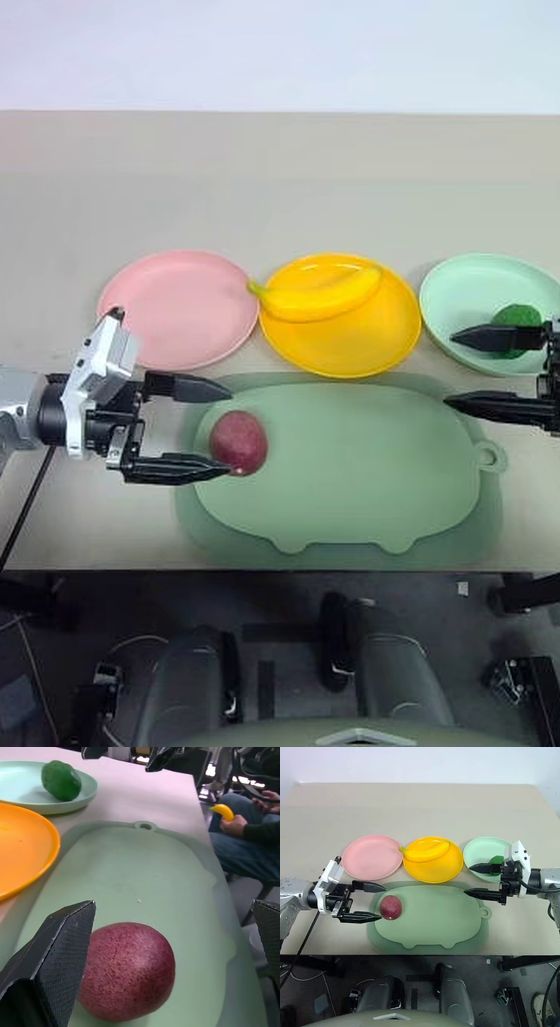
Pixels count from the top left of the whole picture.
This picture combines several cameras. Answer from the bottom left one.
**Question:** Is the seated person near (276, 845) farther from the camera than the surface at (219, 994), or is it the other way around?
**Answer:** The seated person near (276, 845).

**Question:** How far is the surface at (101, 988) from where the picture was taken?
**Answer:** Roughly 4.8 in.

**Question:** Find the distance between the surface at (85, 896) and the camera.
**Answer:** Roughly 8.9 in.

